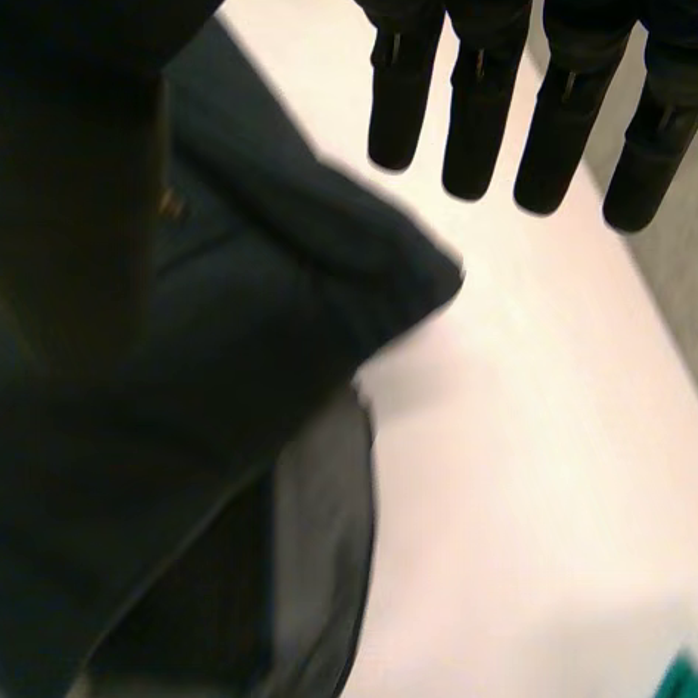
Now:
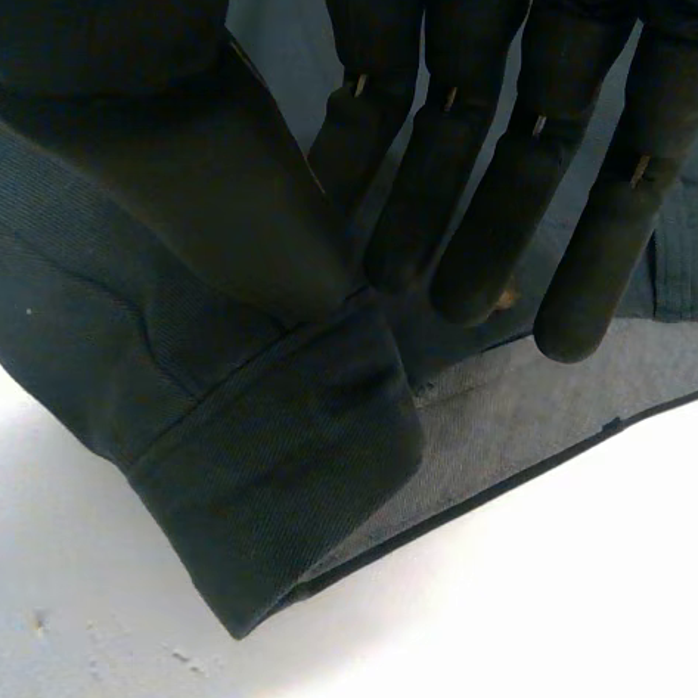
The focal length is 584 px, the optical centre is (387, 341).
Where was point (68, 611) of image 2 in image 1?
out of view
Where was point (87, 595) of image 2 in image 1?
out of view
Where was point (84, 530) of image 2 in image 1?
out of view
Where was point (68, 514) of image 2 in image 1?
out of view
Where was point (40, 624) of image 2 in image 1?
out of view
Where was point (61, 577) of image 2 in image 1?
out of view
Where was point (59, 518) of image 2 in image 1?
out of view
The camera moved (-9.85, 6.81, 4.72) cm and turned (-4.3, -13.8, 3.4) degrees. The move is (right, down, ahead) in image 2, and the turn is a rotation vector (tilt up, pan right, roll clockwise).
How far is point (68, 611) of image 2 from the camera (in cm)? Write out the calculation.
Same point in image 1: out of view, so can't triangulate
Depth by eye: about 13.4 cm
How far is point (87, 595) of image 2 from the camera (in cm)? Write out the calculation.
Same point in image 1: out of view, so can't triangulate
Depth by eye: about 13.6 cm
